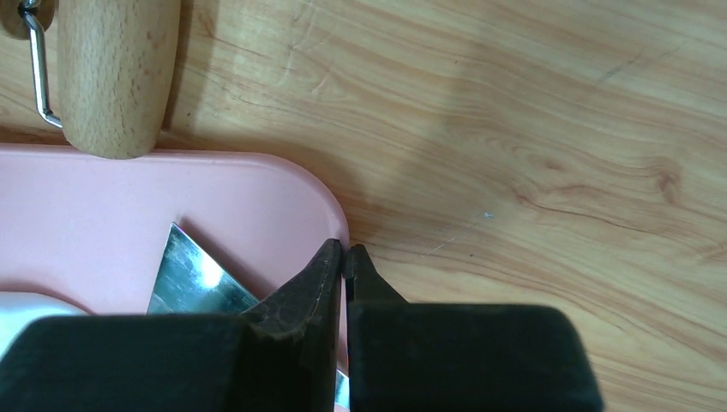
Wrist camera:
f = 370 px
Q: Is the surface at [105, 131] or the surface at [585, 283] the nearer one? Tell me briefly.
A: The surface at [105, 131], it seems.
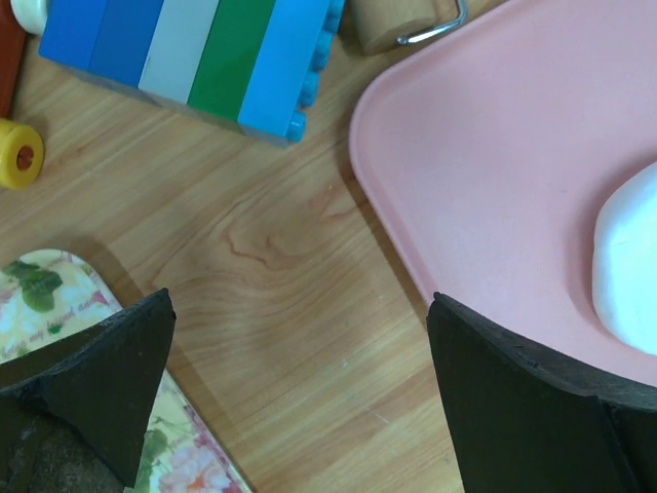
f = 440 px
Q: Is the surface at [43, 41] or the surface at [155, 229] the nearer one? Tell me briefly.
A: The surface at [43, 41], it seems.
